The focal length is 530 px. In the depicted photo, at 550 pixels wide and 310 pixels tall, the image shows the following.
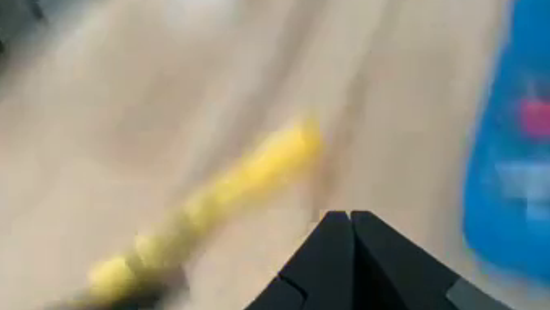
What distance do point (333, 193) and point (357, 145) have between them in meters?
0.036

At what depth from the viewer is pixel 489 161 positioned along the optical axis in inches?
9.90

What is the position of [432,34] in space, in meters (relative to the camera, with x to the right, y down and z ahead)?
(0.104, -0.079, 0.340)

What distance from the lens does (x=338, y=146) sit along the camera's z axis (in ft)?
0.904

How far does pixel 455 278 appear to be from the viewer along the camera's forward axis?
7.3 cm

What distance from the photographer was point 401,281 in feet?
0.238

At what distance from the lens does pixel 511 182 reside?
0.245 meters

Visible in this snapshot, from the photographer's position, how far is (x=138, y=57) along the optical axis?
0.349m

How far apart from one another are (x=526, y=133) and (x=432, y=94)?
0.185ft

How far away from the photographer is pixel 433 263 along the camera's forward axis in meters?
0.079

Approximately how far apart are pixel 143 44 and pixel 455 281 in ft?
1.060

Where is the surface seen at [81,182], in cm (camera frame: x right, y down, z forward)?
(-9.9, 1.4, 27.4)

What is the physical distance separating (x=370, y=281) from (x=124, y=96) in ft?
0.877

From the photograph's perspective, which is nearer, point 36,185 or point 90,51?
point 36,185

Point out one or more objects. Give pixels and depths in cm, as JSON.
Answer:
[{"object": "yellow pen", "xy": [214, 211], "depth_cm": 25.2}]

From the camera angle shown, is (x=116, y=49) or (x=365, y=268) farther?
(x=116, y=49)

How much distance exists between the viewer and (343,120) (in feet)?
0.949

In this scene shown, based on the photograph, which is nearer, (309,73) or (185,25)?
(309,73)
